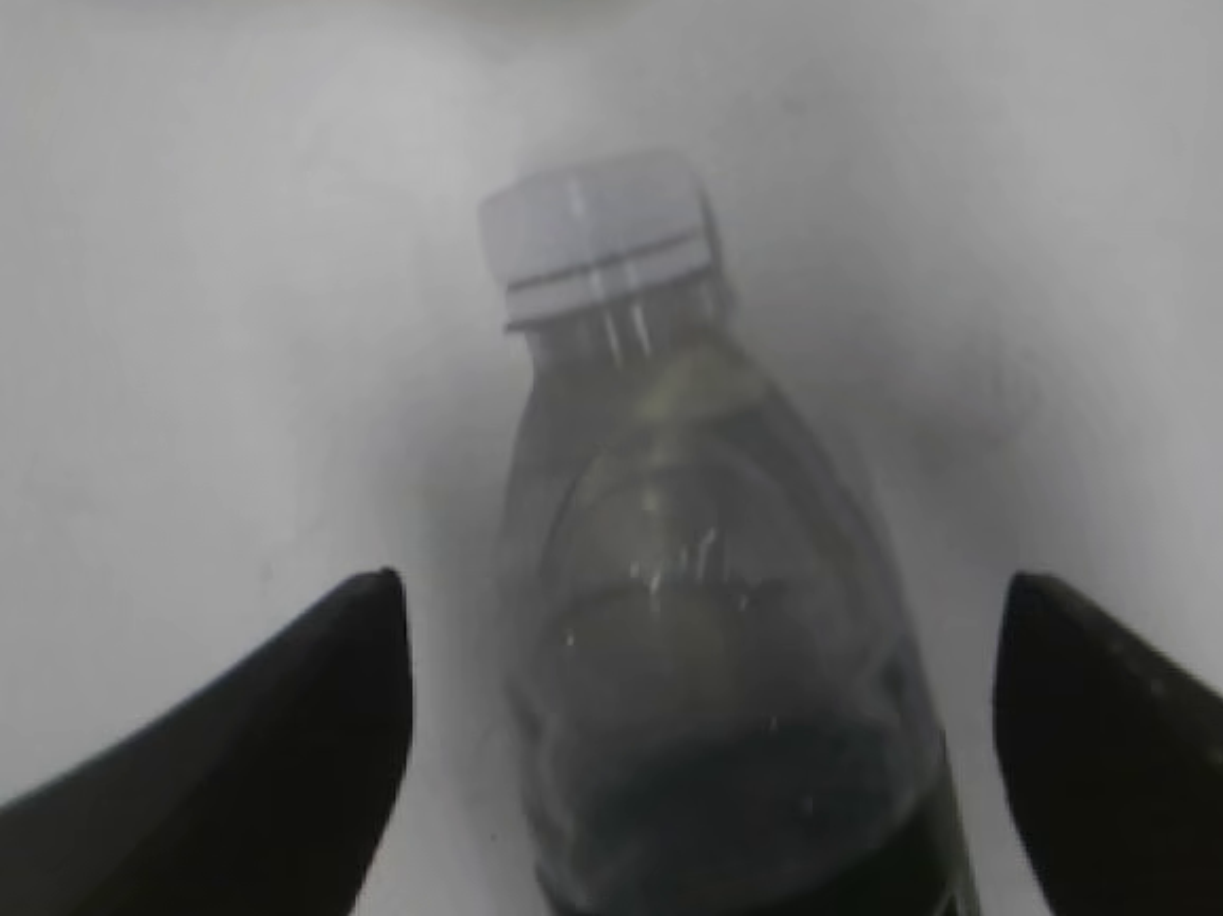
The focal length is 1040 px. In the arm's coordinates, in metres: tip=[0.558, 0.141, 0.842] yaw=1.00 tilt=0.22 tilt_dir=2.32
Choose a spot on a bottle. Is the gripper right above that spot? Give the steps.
Bottle: at (722, 639)
Where the gripper would land: (678, 542)
Gap right in the image ≈ 0.007 m
Gap up in the image ≈ -0.015 m
Image right, in the arm's axes = (cos(yaw), sin(yaw)) = (cos(1.00), sin(1.00)) = (0.540, 0.841)
Image up, in the arm's axes = (-sin(yaw), cos(yaw)) = (-0.841, 0.540)
Move = gap right × image right + gap up × image up = 0.007 × (0.540, 0.841) + (-0.015) × (-0.841, 0.540) = (0.016, -0.002) m
Target = tip + move = (0.558, 0.141) + (0.016, -0.002) = (0.574, 0.139) m
Length of the move = √(0.016² + (-0.002)²) = 0.016 m
Lined up (within 0.02 m)? 0.016 < 0.02, so yes
